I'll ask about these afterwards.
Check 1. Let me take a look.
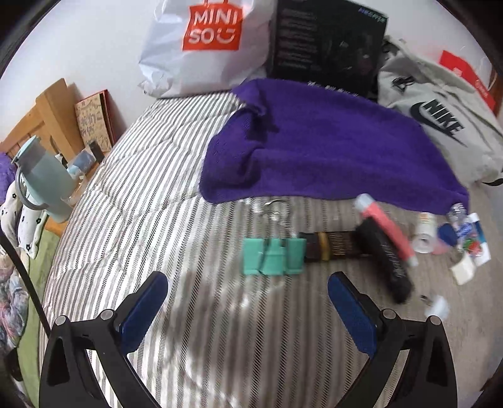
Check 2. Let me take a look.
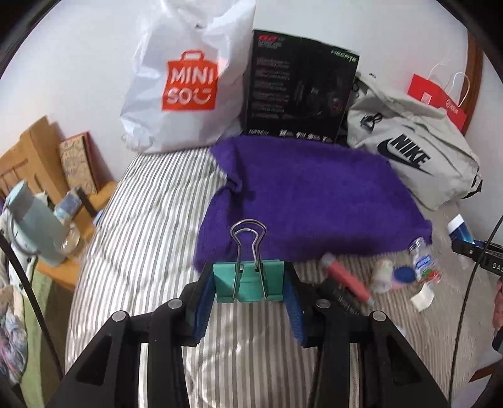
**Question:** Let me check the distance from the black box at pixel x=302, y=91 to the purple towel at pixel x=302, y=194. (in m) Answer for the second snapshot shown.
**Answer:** Roughly 0.213 m

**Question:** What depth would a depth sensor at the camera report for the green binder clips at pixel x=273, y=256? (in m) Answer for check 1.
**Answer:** Roughly 0.127 m

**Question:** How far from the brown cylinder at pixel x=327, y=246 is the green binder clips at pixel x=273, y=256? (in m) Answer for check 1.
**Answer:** Roughly 0.042 m

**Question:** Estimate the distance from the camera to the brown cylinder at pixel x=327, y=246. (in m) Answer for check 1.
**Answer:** Roughly 0.133 m

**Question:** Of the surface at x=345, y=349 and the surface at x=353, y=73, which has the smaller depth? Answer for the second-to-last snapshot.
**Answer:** The surface at x=345, y=349

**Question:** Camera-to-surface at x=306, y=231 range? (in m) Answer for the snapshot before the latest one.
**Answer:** Roughly 0.150 m

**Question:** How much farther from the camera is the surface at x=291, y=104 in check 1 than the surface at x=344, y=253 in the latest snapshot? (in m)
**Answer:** 0.044 m

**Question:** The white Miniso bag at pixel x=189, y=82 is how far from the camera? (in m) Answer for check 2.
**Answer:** Roughly 0.227 m

